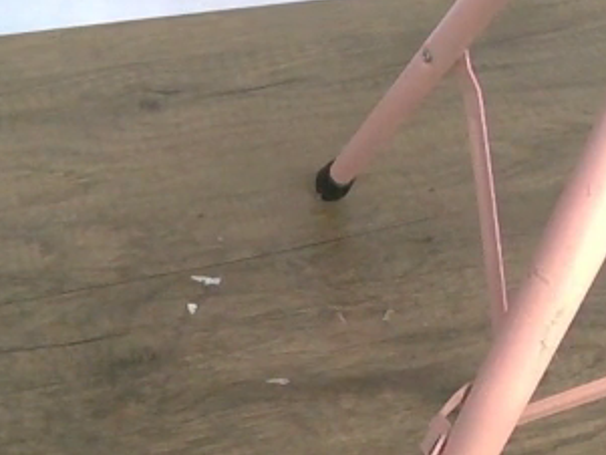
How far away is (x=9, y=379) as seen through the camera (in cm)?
35.9

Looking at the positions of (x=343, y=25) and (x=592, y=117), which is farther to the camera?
(x=343, y=25)

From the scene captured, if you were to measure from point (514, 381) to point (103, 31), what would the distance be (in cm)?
44.7

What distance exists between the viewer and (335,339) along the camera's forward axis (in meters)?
0.388

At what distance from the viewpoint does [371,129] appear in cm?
37.0

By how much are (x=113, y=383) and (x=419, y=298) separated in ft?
0.526

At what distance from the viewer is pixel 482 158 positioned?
0.319 metres

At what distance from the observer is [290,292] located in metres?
0.406

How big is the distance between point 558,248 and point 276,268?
0.850ft

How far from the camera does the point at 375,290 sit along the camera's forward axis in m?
0.411

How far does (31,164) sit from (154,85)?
9.9 centimetres

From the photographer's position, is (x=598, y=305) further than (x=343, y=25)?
No

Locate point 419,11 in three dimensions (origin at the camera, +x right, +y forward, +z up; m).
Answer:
(0.083, 0.590, 0.153)

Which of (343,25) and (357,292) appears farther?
(343,25)

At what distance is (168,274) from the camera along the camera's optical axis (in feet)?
1.339

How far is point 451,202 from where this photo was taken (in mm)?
459

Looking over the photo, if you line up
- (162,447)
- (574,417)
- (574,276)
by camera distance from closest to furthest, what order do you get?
1. (574,276)
2. (162,447)
3. (574,417)

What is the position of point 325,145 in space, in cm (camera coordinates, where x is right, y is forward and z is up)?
(1.3, 48.5, 4.7)

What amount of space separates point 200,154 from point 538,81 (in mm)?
233

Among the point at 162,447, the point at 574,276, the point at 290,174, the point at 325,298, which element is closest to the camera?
the point at 574,276

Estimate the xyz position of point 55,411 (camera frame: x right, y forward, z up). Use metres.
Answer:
(-0.113, 0.349, -0.084)

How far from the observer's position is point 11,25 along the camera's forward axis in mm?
540
